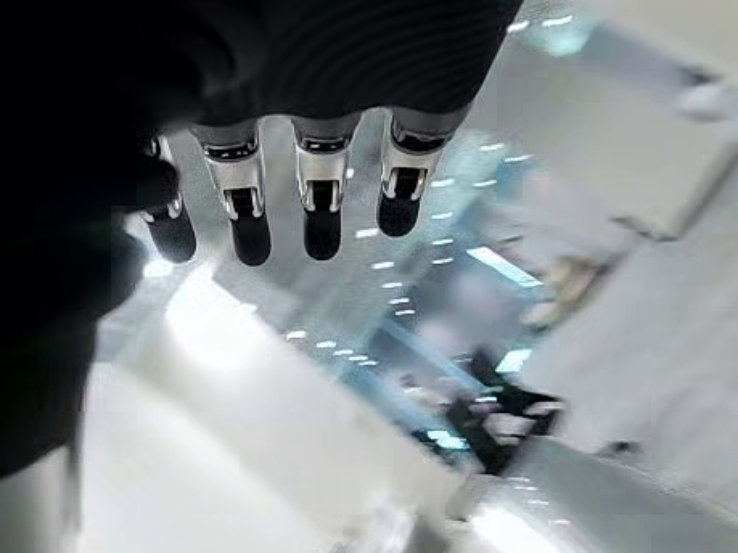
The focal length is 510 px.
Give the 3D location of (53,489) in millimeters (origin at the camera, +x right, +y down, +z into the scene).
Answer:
(-37, 25, 55)

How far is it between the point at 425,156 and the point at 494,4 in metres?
0.062

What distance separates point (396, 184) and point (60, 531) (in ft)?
0.402

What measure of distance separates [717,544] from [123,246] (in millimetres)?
306

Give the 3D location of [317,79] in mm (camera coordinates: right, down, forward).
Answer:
(-8, -30, 79)

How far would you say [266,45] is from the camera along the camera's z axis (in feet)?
0.209

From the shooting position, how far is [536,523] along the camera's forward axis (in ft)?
1.434

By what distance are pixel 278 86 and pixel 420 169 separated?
69 mm

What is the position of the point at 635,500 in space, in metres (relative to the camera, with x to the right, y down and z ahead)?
(0.169, 0.144, 0.336)

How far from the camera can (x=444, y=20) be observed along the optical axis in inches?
2.87

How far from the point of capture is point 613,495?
14.34 inches

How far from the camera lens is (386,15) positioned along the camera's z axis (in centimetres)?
7.0

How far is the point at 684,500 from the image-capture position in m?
0.297

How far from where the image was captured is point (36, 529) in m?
0.053

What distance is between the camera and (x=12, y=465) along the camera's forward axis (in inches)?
1.92

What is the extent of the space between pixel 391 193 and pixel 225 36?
0.362 feet

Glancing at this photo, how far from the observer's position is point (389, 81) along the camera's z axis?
0.082m
